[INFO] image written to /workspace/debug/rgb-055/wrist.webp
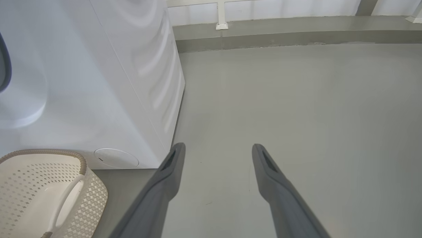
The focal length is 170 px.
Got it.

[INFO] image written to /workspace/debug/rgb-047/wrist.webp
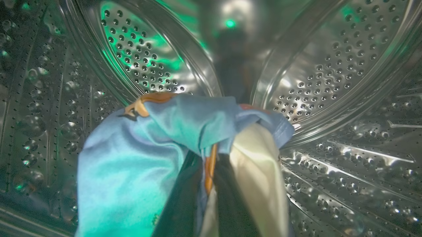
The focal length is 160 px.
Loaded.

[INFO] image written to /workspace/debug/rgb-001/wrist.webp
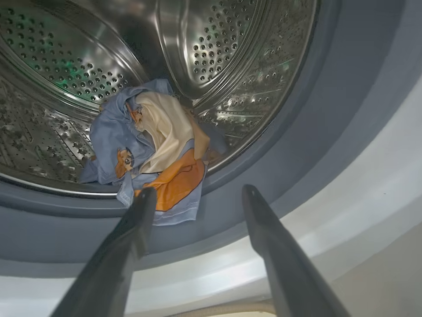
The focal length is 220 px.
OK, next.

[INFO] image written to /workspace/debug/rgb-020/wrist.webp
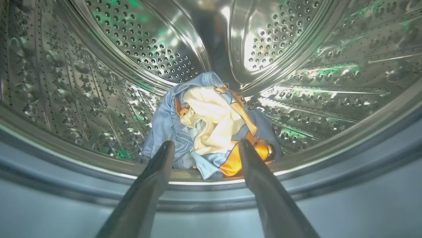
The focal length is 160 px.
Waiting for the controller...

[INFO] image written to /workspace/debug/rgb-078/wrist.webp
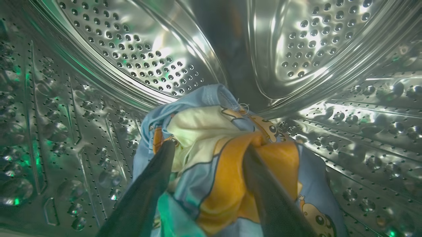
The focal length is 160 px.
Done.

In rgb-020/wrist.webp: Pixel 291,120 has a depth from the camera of 31.3 cm.
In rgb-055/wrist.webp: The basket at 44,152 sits 37.8 cm from the camera.
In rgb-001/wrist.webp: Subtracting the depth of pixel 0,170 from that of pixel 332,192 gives -3.2 cm.
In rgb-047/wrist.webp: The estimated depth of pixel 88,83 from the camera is 26.6 cm.
